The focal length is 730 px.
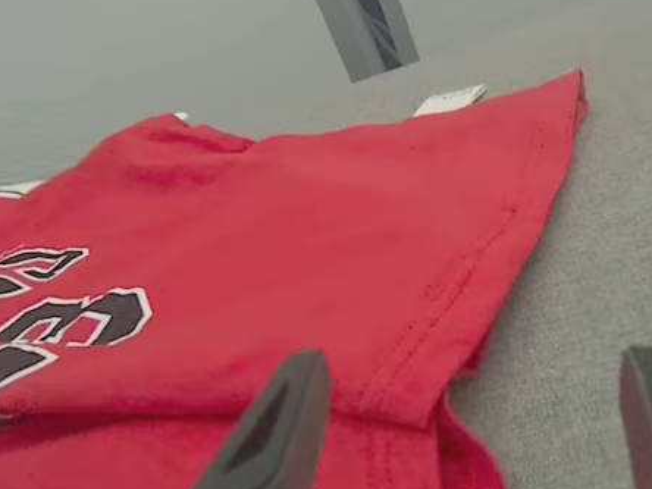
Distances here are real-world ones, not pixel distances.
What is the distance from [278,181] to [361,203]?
0.049 metres

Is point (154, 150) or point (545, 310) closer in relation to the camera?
point (545, 310)

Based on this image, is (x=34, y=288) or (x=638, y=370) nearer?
(x=638, y=370)

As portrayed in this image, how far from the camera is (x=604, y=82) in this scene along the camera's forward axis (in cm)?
28.3

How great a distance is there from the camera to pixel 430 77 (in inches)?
14.54

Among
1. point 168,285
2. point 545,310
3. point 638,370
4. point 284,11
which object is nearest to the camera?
point 638,370

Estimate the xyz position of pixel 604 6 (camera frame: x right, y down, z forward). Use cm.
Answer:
(14.5, -12.5, 36.2)

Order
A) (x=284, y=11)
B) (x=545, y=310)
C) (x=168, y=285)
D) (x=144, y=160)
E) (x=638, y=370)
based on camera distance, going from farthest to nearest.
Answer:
(x=284, y=11)
(x=144, y=160)
(x=168, y=285)
(x=545, y=310)
(x=638, y=370)

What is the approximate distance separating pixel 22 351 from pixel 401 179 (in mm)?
135

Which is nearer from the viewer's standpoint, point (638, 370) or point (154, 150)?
point (638, 370)

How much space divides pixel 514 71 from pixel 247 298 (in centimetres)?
18.2

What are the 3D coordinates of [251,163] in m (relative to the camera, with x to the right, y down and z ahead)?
(-0.029, -0.033, 0.309)

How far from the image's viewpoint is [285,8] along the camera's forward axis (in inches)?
26.26

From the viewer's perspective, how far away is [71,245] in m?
0.322

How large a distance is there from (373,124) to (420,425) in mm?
203

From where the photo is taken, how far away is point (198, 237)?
0.920 feet

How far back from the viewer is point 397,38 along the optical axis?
681 millimetres

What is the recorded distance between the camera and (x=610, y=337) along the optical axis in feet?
0.578

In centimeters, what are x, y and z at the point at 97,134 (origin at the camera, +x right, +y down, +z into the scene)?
(-21.4, -10.5, 74.7)

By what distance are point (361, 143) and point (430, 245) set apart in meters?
0.099

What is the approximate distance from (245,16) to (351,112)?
0.350 m

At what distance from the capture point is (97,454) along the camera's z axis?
0.209 metres

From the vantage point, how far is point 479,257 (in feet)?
0.655
